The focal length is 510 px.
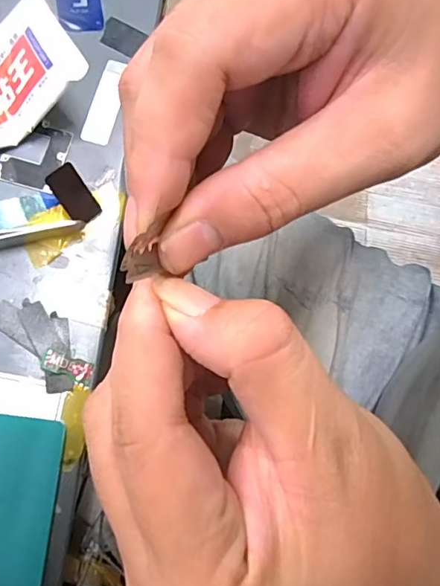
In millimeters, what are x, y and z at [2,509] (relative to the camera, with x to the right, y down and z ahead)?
(-68, 66, 154)

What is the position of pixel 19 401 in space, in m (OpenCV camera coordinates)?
(-0.073, 0.039, 0.179)

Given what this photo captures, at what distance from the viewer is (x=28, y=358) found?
0.18 metres

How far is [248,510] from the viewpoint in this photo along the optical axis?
0.14 m

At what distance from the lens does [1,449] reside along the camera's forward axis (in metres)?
0.16

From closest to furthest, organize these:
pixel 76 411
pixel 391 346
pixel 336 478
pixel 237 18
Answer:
pixel 237 18
pixel 336 478
pixel 76 411
pixel 391 346

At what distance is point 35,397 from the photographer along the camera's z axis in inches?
7.13

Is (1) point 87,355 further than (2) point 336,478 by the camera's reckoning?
Yes

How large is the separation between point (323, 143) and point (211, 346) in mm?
63

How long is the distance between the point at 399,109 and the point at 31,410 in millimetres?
152

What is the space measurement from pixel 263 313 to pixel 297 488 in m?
0.04

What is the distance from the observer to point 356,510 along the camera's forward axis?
0.470ft

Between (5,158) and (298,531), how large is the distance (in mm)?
171

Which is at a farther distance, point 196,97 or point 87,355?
point 87,355

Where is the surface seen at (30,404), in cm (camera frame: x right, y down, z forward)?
(-7.0, 4.0, 18.0)

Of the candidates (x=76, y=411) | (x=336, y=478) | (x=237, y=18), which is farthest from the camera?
(x=76, y=411)

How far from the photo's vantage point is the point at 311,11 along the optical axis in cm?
12.3

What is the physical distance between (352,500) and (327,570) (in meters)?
0.02

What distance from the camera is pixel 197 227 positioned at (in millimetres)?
145

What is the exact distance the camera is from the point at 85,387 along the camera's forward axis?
187 mm

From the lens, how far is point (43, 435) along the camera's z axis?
16.4cm

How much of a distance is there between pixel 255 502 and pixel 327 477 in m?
0.02

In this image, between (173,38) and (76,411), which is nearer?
(173,38)
